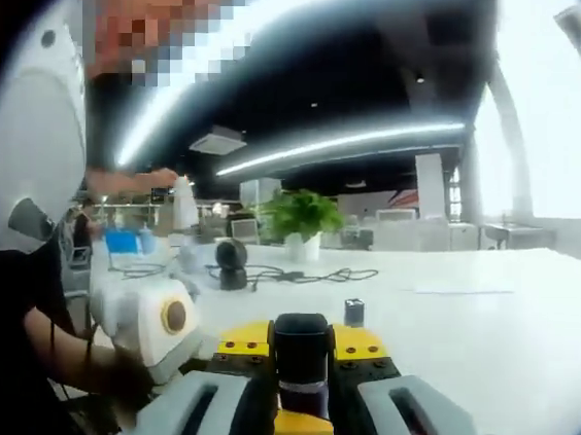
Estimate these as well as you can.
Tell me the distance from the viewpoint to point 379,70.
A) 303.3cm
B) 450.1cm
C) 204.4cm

C

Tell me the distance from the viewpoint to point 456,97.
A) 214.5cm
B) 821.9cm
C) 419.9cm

A

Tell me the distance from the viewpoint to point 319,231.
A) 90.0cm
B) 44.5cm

A

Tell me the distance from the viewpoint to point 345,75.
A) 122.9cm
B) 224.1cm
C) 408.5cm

B

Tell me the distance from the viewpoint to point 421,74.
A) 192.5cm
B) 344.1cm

A

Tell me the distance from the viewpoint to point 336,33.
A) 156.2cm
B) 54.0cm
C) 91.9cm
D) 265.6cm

A

